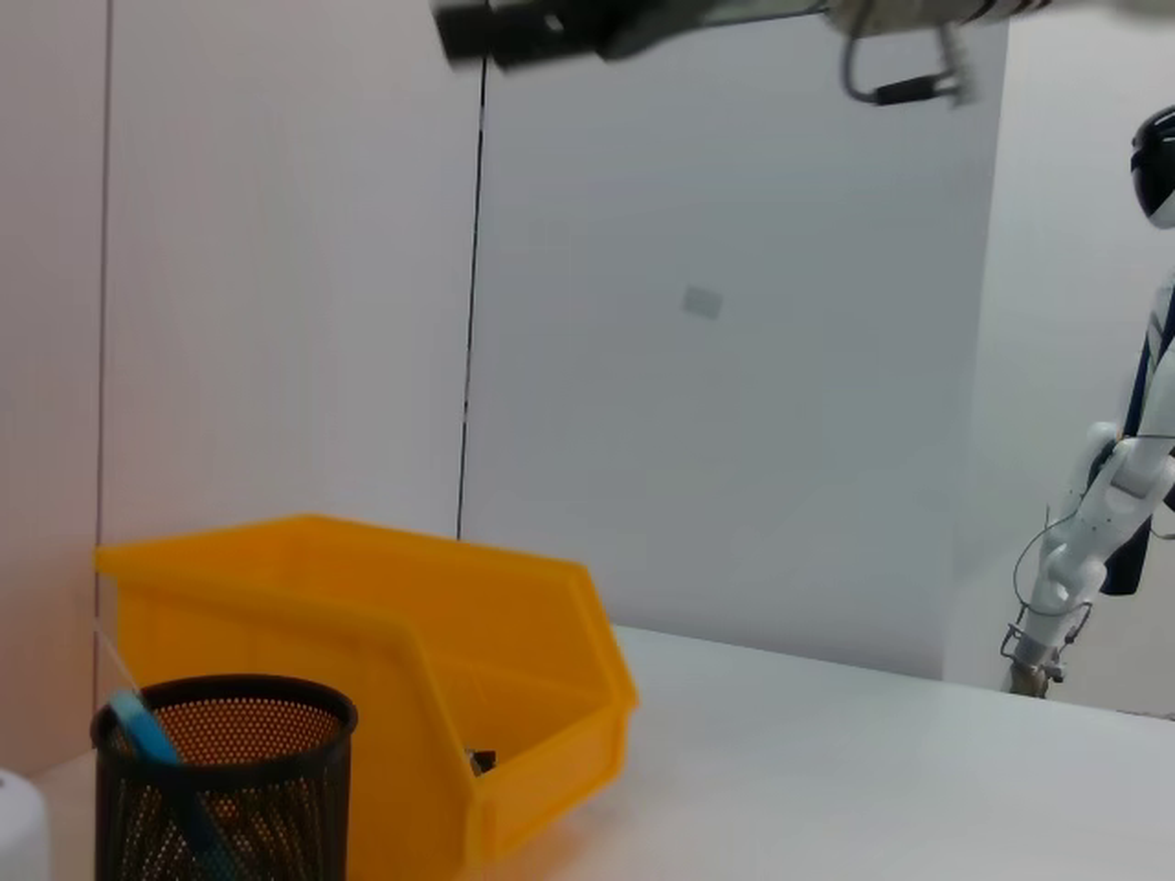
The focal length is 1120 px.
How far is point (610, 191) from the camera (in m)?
0.883
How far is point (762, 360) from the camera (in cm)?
85.7
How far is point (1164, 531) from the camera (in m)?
2.243
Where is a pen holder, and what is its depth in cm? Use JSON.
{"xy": [223, 791], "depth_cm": 33.0}
